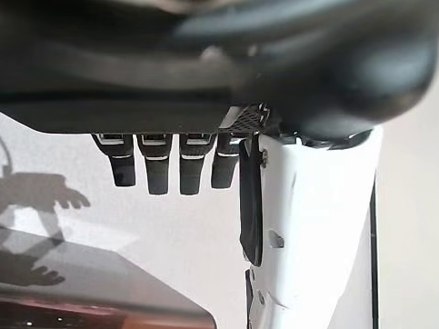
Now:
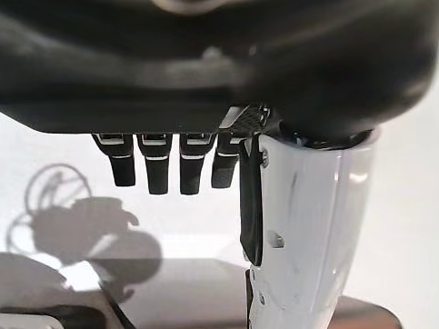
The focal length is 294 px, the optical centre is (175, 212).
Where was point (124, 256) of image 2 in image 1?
[24, 230]
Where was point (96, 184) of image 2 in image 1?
[14, 153]
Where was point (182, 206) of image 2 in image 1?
[95, 197]
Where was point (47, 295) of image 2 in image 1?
out of view
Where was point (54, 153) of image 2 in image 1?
out of view
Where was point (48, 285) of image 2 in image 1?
out of view
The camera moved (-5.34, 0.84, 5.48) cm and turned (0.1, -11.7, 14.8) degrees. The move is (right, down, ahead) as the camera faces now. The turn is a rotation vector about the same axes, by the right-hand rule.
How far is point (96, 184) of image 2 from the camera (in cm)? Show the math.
Same point in image 1: (14, 153)
Lens distortion: small
Without the rotation = (14, 153) rotated by (-0.1, 11.7, -14.8) degrees = (76, 191)
Shift in x = 76 - 96 = -20 px
Pixels from centre = 76 - 175 = -99 px
Depth = (focal length * move right - pixels from centre * move ahead) / shift = (294 * (-5.34) - (-99) * 5.48) / (-20) = (-1569.96 - (-542.52)) / (-20) = -1027.44 / (-20) = 51.4 cm
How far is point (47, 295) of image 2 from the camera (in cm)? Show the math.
Same point in image 1: out of view, so can't triangulate
Estimated depth: about 47.0 cm
